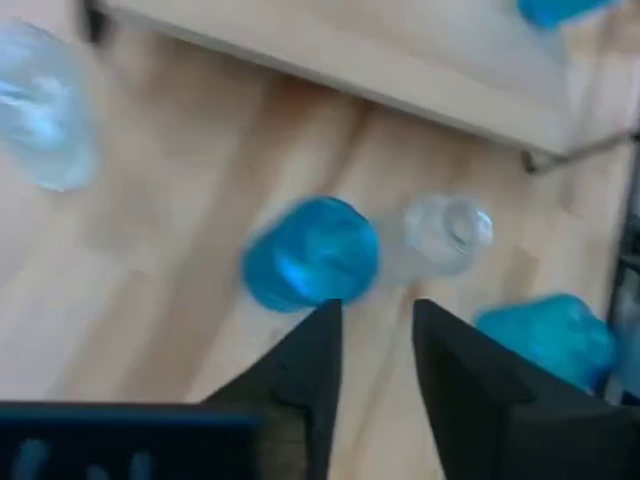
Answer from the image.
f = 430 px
depth order the blue vase at (311, 254) vs the little open at (446, 234) - farther	the little open
the spot at pixel (195, 307) distance from lens	0.292 meters
range to the spot at pixel (14, 263)	0.260 meters
the spot at pixel (123, 88) range from camera	0.302 meters
camera-to-spot at pixel (306, 154) distance	0.344 meters
the spot at pixel (639, 162) depth	0.510 meters
distance from camera to the spot at pixel (327, 115)	0.358 meters
the spot at pixel (370, 94) distance from viewpoint	0.326 meters
